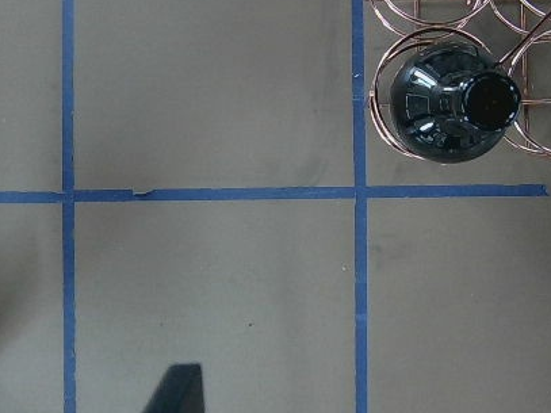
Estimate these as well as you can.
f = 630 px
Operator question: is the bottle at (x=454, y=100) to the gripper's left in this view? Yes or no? no
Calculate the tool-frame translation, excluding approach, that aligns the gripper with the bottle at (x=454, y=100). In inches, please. 1.4 right, 2.6 up
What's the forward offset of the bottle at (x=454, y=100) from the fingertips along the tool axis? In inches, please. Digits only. 4.9
